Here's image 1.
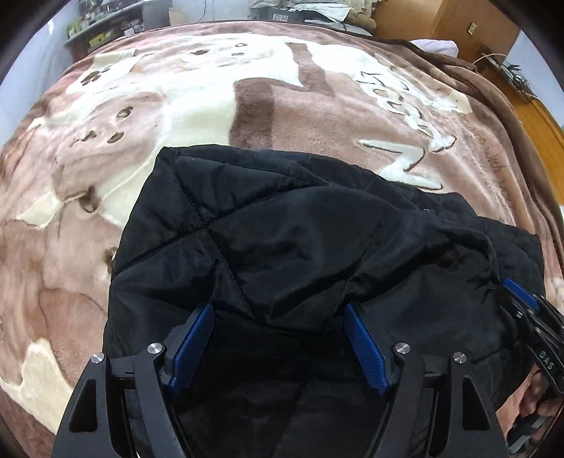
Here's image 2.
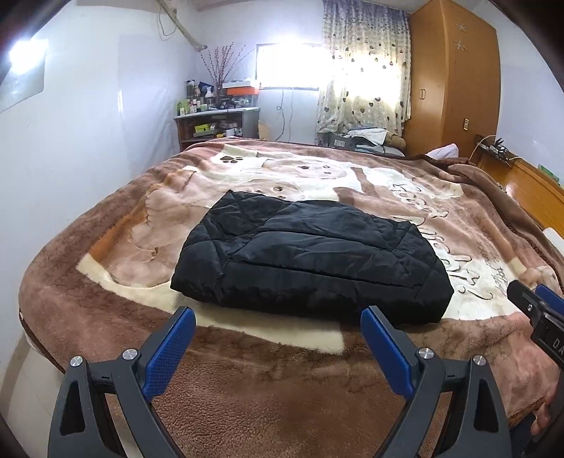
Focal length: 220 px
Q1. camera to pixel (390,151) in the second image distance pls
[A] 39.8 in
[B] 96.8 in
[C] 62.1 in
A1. C

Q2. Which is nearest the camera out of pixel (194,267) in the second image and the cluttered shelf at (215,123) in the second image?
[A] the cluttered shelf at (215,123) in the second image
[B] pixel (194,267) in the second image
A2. B

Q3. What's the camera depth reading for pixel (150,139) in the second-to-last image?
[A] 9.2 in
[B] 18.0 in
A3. A

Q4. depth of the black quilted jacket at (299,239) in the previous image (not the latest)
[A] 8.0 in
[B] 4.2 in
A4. B

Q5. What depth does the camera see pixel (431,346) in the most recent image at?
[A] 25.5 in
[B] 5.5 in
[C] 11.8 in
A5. C

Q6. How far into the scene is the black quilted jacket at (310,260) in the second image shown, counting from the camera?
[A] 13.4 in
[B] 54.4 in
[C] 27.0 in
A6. A

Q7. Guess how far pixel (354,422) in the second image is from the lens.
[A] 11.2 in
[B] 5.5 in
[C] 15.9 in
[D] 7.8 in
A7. D

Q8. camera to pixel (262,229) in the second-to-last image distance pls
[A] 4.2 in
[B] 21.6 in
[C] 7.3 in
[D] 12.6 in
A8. A

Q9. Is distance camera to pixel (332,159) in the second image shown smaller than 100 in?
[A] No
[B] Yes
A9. B

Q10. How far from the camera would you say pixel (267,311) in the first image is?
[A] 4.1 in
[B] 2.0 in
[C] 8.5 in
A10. A

